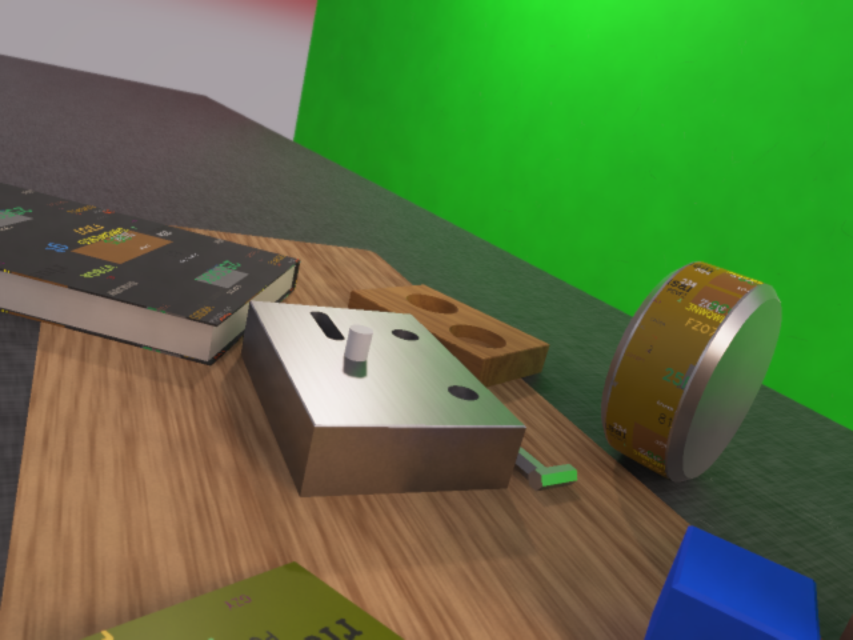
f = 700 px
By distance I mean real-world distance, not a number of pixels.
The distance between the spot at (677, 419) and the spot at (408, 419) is 97 millimeters.
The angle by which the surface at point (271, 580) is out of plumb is 77 degrees.
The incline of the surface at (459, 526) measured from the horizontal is 0 degrees.
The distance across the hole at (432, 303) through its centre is 29 millimeters.
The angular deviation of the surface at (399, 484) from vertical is 0 degrees.
